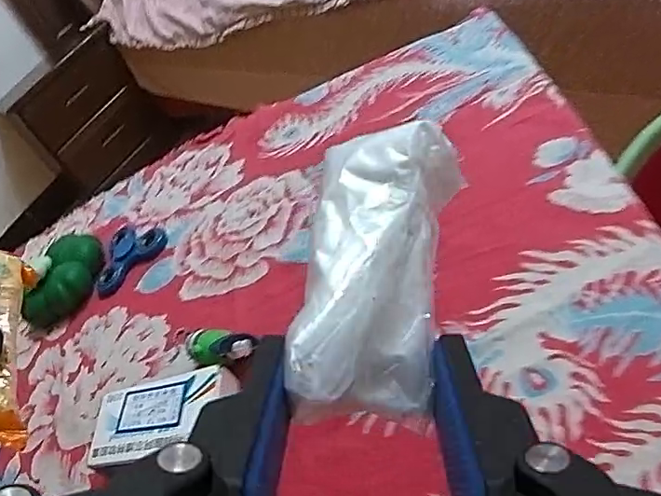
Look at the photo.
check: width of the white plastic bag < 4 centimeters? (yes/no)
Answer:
Yes.
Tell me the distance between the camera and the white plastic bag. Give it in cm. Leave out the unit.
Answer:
11.0
